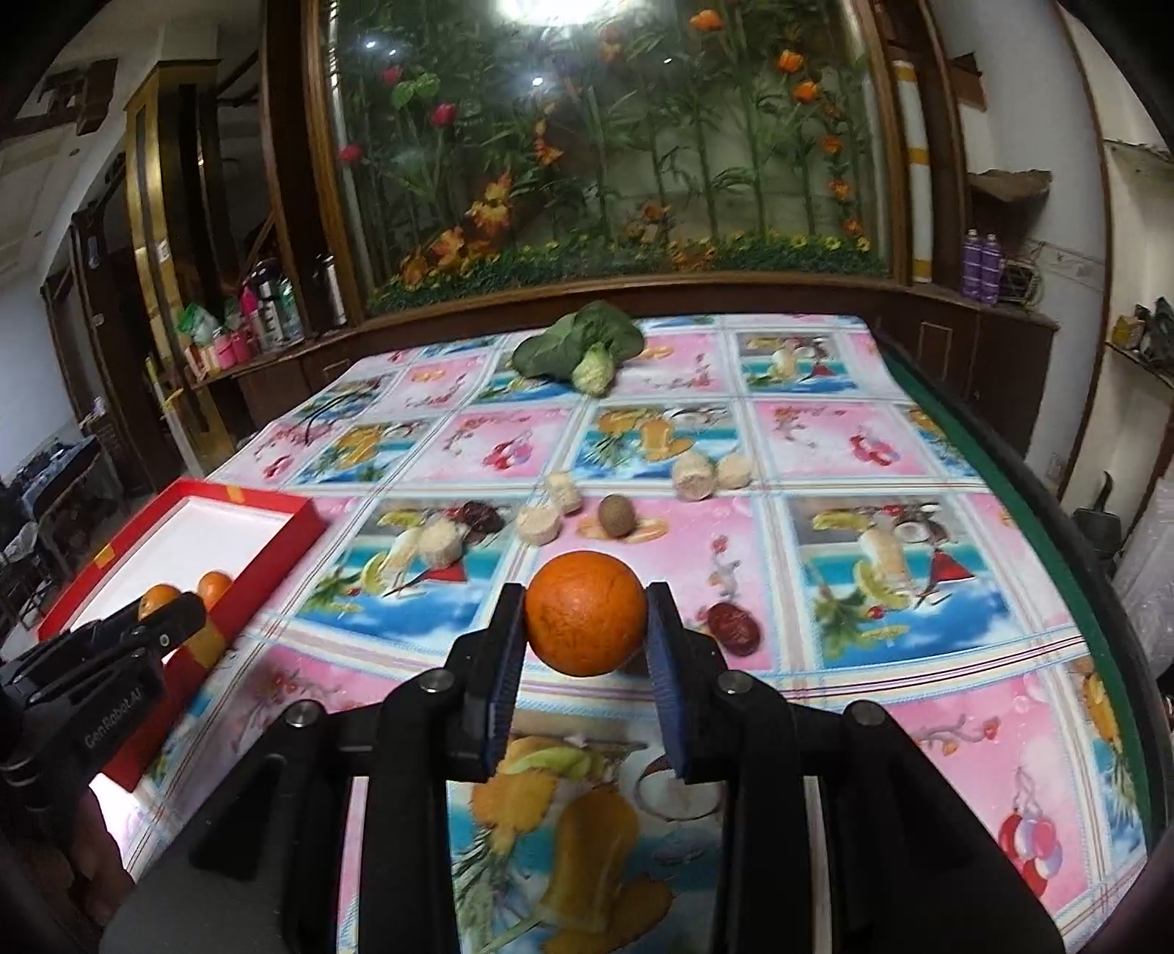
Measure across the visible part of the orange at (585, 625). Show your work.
Physical span ≈ 3.1 cm
Opposite edges: (585, 551), (585, 676)
Apparent span = 676 - 551 = 125 px
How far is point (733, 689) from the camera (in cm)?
7.0
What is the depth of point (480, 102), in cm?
95.8
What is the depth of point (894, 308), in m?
1.016
